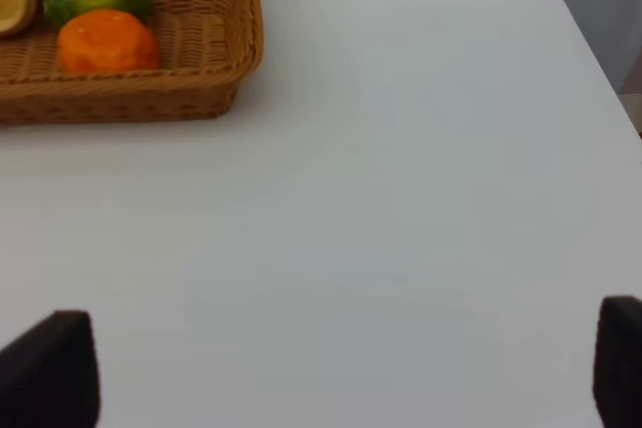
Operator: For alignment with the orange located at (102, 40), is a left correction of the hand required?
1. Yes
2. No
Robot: 1
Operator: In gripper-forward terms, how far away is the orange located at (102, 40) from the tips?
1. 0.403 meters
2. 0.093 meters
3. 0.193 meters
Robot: 1
